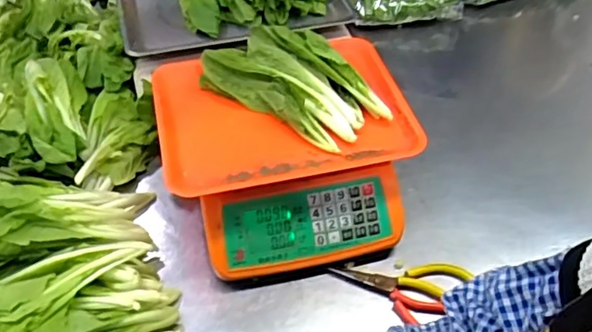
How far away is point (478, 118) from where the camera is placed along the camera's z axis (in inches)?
34.47

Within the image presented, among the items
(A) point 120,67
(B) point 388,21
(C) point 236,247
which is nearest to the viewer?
(C) point 236,247

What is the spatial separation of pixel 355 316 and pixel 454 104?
1.301 feet

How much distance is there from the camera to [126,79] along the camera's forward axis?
817 mm

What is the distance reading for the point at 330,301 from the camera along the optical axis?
65.3 centimetres

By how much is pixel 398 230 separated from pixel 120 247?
1.052 ft

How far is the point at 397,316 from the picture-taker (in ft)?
2.098

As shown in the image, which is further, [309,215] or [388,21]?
[388,21]

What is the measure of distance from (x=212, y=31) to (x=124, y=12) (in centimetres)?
13.5

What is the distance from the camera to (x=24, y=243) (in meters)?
0.585

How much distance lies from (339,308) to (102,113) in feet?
1.364

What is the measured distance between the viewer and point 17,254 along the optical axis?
0.598 metres

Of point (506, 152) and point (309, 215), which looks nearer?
point (309, 215)

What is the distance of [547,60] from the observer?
45.91 inches

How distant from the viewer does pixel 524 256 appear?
0.703 metres

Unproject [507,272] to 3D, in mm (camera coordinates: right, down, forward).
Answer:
(158, 80, 423)

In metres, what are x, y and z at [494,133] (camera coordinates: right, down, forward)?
(0.300, -0.049, 0.858)

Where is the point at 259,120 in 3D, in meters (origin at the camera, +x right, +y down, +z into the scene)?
(-0.045, -0.055, 0.691)

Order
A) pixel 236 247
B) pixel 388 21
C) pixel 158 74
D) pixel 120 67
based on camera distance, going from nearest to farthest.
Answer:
pixel 236 247, pixel 158 74, pixel 120 67, pixel 388 21

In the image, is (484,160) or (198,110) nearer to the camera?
(198,110)

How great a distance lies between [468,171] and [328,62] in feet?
0.852

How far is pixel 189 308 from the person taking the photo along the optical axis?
25.64 inches

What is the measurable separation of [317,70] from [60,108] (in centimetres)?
34.6
